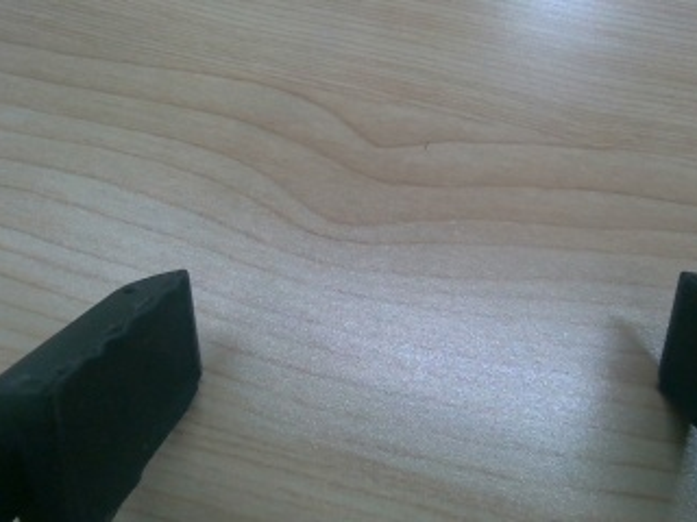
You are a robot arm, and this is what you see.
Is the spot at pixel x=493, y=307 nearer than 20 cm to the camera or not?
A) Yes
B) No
A)
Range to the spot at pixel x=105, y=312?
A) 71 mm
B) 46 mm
A)
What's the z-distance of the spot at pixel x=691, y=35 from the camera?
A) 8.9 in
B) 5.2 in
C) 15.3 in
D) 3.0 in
B)
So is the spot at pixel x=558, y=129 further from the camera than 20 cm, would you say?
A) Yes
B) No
B)
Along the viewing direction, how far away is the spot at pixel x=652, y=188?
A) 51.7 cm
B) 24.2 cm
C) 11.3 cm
C)
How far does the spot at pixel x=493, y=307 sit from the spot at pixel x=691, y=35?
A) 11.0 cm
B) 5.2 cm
A)
